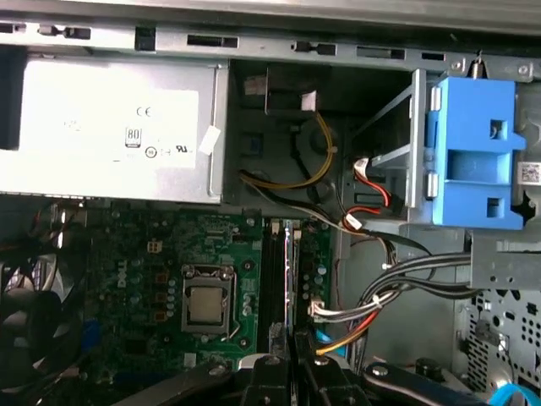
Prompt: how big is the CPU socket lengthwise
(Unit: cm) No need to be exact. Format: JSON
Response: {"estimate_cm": 7}

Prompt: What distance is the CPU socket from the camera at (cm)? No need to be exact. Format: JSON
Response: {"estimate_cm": 32}

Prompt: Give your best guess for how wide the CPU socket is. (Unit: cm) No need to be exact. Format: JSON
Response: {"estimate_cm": 5}

